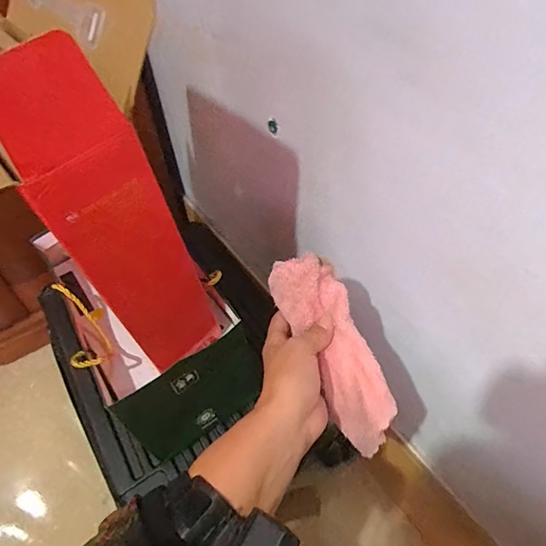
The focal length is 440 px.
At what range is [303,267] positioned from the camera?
381 mm

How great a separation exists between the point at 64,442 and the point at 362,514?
1.846 feet

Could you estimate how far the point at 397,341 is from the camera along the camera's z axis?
51.5 centimetres

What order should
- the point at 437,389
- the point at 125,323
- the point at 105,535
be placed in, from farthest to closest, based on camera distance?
the point at 437,389
the point at 125,323
the point at 105,535

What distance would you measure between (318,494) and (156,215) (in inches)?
23.38

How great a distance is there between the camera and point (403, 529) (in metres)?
0.68

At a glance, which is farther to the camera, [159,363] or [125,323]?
[159,363]

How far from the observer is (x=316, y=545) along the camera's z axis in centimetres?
71.4

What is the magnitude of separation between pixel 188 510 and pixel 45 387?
747mm

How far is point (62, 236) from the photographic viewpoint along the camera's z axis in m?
0.31

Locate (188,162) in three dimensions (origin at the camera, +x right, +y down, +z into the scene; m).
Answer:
(-0.169, -0.221, 0.885)

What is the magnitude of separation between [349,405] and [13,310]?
739mm

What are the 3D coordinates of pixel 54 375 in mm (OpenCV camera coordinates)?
(-464, 217, 936)

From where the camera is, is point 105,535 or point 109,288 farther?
point 109,288

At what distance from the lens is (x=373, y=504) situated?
28.17 inches

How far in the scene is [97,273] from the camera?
1.192 ft

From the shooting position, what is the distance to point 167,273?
1.394 feet

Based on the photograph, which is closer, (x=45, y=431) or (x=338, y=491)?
(x=338, y=491)

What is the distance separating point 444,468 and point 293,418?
0.33 m

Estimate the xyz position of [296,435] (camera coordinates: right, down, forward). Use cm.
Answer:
(1.8, 12.3, 33.4)

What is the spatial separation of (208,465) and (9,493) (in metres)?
0.70

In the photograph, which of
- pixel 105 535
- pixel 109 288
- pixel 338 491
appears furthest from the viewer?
pixel 338 491

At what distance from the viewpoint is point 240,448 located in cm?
32.1
